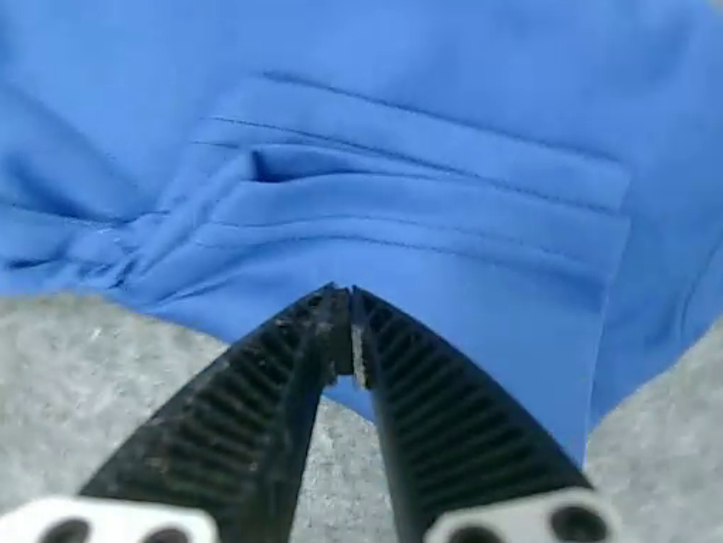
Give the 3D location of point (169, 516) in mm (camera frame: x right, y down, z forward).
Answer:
(-23, 29, 78)

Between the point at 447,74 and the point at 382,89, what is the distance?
0.017 metres

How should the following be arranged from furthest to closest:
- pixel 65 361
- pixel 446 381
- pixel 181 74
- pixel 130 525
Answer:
1. pixel 65 361
2. pixel 181 74
3. pixel 446 381
4. pixel 130 525

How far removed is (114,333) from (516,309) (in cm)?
11.3

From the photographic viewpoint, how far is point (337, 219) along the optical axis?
17.0cm

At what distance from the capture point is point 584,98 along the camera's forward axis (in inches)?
6.60

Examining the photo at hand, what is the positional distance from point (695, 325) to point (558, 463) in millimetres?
114

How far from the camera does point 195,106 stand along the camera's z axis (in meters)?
0.165

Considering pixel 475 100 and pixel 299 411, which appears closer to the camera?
pixel 299 411

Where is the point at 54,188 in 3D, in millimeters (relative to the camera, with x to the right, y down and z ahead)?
(-80, -22, 167)

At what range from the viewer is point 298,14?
160 millimetres

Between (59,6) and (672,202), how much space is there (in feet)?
0.547

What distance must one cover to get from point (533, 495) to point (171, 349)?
0.422 feet

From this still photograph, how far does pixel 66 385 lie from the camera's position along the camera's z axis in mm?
188

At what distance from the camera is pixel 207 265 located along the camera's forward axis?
17.2 centimetres

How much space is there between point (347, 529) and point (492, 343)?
80mm

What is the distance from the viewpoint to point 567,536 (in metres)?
0.079

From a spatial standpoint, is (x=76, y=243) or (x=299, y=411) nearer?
(x=299, y=411)

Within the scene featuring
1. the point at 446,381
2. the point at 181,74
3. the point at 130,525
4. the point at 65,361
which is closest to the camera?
the point at 130,525

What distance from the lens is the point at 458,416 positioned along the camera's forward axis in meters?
0.097

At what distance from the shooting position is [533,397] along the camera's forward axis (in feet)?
0.583

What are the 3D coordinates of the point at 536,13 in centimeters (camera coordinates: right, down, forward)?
(4.5, -6.6, 16.2)
